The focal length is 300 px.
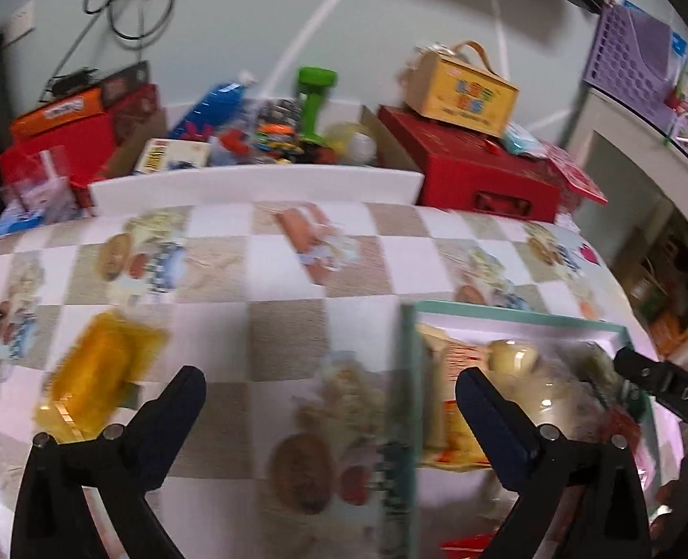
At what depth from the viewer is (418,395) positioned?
0.17 metres

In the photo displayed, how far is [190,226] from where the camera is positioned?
0.25 meters

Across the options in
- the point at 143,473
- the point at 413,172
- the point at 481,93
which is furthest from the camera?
the point at 481,93

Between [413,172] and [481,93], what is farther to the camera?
[481,93]

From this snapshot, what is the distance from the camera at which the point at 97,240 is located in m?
0.22

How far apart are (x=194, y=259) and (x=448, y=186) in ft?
1.16

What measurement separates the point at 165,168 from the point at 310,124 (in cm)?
28.6

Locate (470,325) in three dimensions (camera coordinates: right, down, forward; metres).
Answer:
(0.107, 0.038, 0.231)

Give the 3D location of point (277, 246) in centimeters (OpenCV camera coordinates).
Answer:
(-5.9, -2.9, 25.8)

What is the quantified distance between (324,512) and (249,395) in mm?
91

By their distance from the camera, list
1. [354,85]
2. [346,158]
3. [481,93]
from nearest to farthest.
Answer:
1. [346,158]
2. [481,93]
3. [354,85]

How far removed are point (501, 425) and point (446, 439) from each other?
0.09 meters

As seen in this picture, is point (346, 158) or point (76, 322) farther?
point (346, 158)

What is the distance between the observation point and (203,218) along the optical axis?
0.26 meters

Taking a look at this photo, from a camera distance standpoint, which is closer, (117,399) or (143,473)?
(143,473)

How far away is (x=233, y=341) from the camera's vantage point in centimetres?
20.1

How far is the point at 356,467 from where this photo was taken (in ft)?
0.52

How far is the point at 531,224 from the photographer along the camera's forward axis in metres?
0.38

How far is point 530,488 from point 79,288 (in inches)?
12.68

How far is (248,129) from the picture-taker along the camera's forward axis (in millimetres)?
445

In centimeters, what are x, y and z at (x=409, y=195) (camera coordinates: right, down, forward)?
(8.2, -10.4, 35.4)

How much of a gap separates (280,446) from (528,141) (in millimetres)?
668

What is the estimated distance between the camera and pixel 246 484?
0.14m
